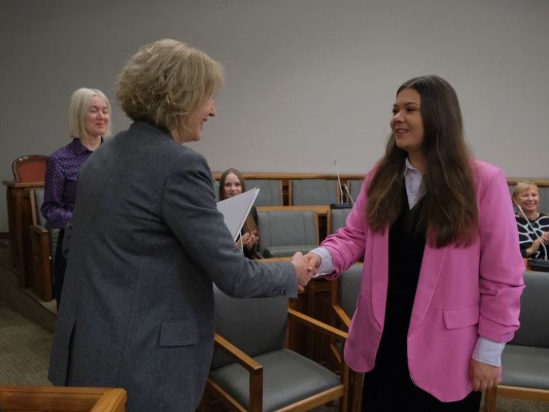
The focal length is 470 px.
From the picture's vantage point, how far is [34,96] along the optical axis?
4676 mm

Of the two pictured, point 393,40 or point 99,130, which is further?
point 393,40

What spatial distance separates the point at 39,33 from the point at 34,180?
153 centimetres

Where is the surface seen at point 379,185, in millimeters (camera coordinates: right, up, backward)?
(264, 53, -1184)

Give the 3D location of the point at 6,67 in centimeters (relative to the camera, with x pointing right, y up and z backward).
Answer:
(-265, 137, -462)

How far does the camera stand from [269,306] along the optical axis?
73.7 inches

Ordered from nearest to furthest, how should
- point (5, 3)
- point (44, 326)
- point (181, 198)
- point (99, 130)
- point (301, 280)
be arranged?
point (181, 198)
point (301, 280)
point (99, 130)
point (44, 326)
point (5, 3)

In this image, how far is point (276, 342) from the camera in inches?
74.7

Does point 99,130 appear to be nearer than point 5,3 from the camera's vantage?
Yes

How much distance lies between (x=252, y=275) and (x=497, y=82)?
15.3 ft

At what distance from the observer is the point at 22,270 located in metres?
3.13

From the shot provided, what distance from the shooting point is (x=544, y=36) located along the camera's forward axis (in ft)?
15.3

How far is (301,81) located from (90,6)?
2.24 metres

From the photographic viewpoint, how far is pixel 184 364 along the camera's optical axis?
0.92 m

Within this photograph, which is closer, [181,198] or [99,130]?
[181,198]

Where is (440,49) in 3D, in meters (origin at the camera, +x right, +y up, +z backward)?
(1.69, 1.59, -4.77)

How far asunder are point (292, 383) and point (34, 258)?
2151 mm

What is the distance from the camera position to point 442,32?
4.75 metres

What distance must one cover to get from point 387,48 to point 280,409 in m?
4.18

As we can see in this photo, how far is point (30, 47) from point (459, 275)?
490 cm

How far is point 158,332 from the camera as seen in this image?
887mm

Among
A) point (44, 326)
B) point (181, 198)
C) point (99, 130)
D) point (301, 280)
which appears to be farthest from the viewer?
point (44, 326)

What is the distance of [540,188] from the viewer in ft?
13.7
